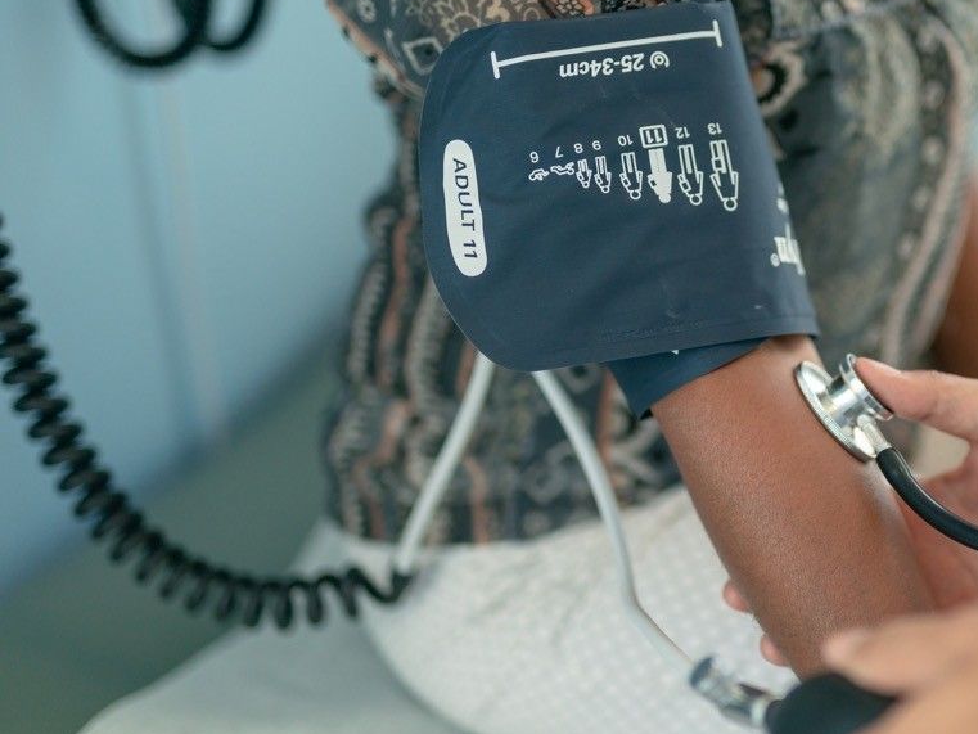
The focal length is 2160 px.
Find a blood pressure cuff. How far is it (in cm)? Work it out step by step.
Position in the image: (607, 190)
Endpoints: (427, 91), (812, 307)
Apparent size = √((812 - 427)² + (307 - 91)²) = 441 px
Actual size ≈ 17.7 cm
Depth = focal length · actual size / apparent size = 2160 · 17.7 / 441 = 86.7 cm
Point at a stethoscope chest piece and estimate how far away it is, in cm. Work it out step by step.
Position in the image: (846, 408)
Endpoints: (809, 363), (880, 451)
Apparent size = √((880 - 809)² + (451 - 363)²) = 113 px
Actual size ≈ 4.8 cm
Depth = focal length · actual size / apparent size = 2160 · 4.8 / 113 = 91.8 cm
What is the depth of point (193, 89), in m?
1.284
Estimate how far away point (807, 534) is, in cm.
88.6
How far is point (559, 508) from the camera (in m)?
1.092
